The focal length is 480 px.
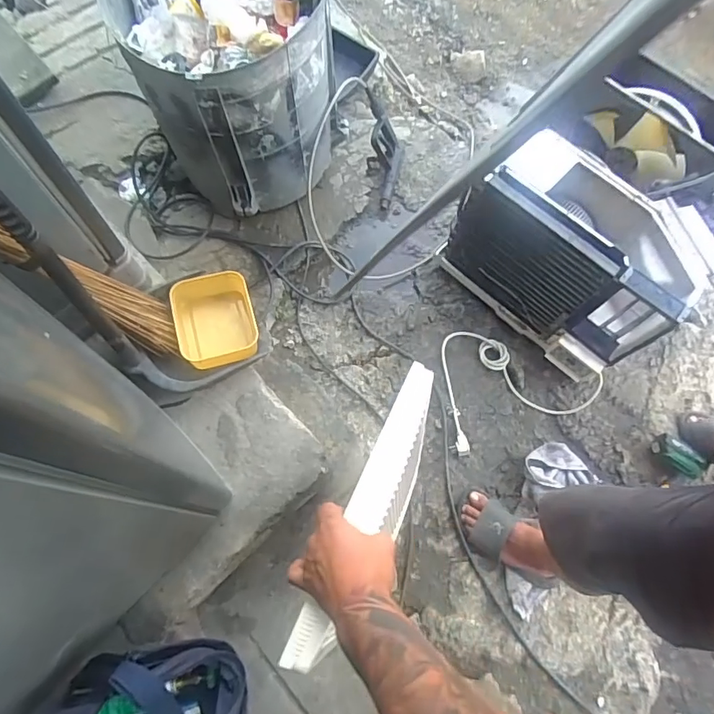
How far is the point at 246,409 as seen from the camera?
101.9 centimetres

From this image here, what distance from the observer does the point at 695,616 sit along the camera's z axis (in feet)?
1.673

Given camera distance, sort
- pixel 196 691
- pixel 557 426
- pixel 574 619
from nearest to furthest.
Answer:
1. pixel 196 691
2. pixel 574 619
3. pixel 557 426

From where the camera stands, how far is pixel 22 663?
653 mm

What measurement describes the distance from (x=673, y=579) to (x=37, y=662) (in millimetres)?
824

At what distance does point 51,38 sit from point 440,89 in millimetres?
1331

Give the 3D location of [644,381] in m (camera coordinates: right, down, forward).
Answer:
(0.762, 0.066, 1.287)

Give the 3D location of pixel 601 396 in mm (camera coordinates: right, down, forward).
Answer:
(639, 102, 1269)

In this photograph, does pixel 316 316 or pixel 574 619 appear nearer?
pixel 574 619

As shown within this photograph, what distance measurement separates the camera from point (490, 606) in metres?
1.065

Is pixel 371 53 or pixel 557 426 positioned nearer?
pixel 557 426

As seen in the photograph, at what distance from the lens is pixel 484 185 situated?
1.038m

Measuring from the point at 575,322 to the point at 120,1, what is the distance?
1.247 metres

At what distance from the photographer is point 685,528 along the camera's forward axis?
0.509 metres

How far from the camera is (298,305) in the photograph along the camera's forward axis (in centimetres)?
132.7

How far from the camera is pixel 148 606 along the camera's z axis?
87.7 cm

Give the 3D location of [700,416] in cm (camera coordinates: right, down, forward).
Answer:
(86.9, 15.1, 123.1)

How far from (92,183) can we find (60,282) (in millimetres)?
877

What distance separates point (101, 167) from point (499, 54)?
1611 mm

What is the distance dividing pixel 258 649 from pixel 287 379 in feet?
1.901

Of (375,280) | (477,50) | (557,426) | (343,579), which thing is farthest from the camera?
(477,50)

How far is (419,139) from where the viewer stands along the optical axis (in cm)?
154.6

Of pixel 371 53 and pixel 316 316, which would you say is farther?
pixel 371 53
